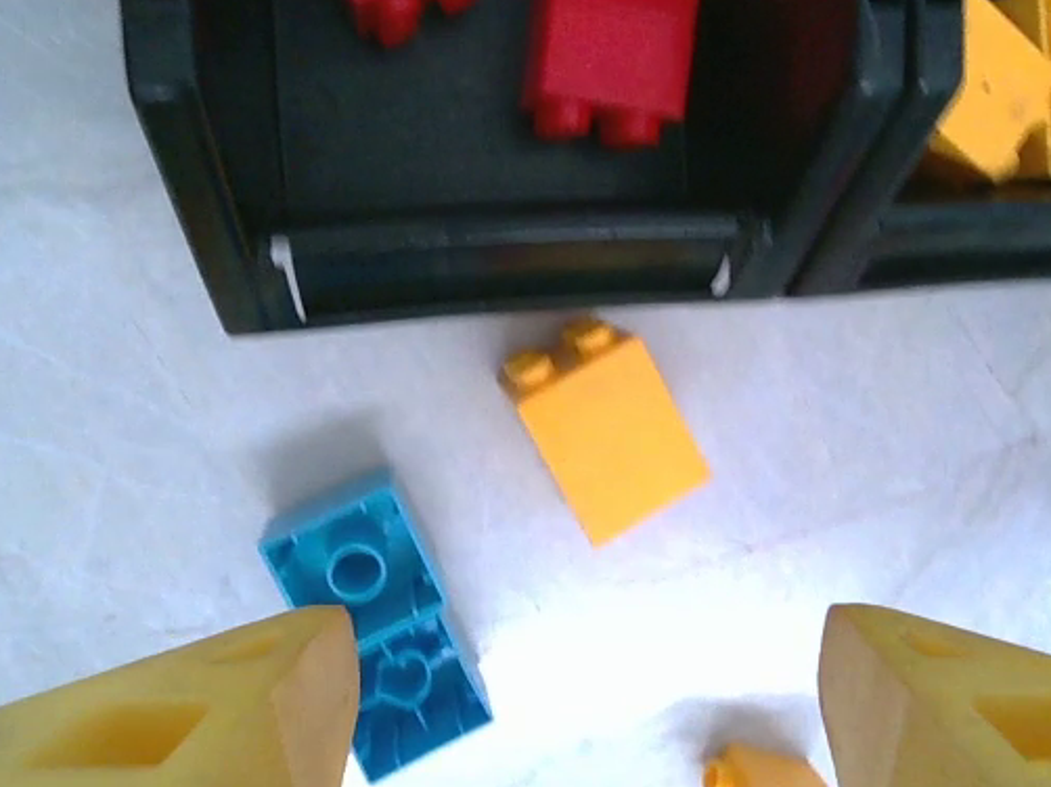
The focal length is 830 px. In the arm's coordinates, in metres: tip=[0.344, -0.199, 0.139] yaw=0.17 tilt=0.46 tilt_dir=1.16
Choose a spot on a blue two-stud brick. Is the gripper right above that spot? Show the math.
Blue two-stud brick: at (379, 620)
Spot straight below the gripper: (460, 446)
Error right in the picture ≈ -0.021 m
Error up in the picture ≈ -0.035 m
Picture right, in the arm's axes = (cos(yaw), sin(yaw)) = (cos(0.17), sin(0.17)) = (0.986, 0.169)
Picture up, in the arm's axes = (-sin(yaw), cos(yaw)) = (-0.169, 0.986)
Move = error right * picture right + error up * picture up = -0.021 * (0.986, 0.169) + (-0.035) * (-0.169, 0.986) = (-0.015, -0.038) m
New position = tip + move = (0.344, -0.199) + (-0.015, -0.038) = (0.329, -0.237) m
Distance to move = sqrt((-0.015)^2 + (-0.038)^2) = 0.041 m
Lined up (within 0.02 m)? 0.041 >= 0.02, so no
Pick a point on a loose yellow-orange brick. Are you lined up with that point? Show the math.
Loose yellow-orange brick: at (604, 432)
Spot straight below the gripper: (460, 446)
Error right in the picture ≈ 0.029 m
Error up in the picture ≈ 0.008 m
Picture right, in the arm's axes = (cos(yaw), sin(yaw)) = (cos(0.17), sin(0.17)) = (0.986, 0.169)
Picture up, in the arm's axes = (-sin(yaw), cos(yaw)) = (-0.169, 0.986)
Move = error right * picture right + error up * picture up = 0.029 * (0.986, 0.169) + 0.008 * (-0.169, 0.986) = (0.027, 0.013) m
New position = tip + move = (0.344, -0.199) + (0.027, 0.013) = (0.371, -0.186) m
Distance to move = sqrt(0.027^2 + 0.013^2) = 0.030 m
Lined up (within 0.02 m)? 0.030 >= 0.02, so no
